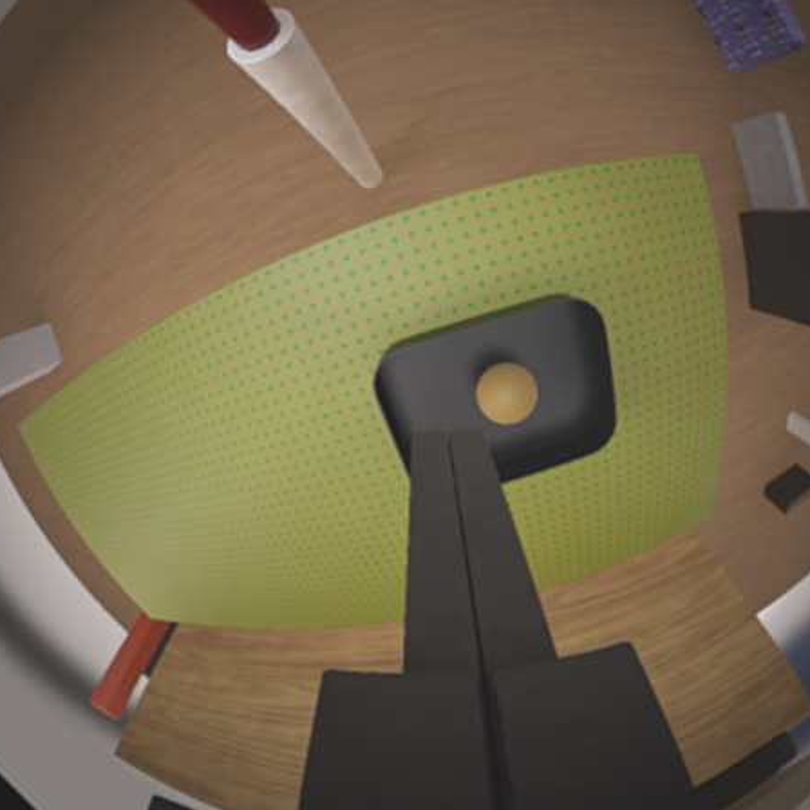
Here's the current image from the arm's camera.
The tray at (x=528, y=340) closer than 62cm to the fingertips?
yes
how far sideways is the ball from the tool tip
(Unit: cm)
It's 7.8cm right.
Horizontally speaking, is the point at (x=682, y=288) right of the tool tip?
yes
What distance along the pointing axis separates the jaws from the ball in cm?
Looks like 22.6cm.
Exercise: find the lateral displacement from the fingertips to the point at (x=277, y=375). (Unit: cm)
About 18.6cm left.
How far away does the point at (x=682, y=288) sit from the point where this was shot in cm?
Close to 38.2cm.
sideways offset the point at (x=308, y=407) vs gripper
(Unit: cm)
15.0cm left or so.
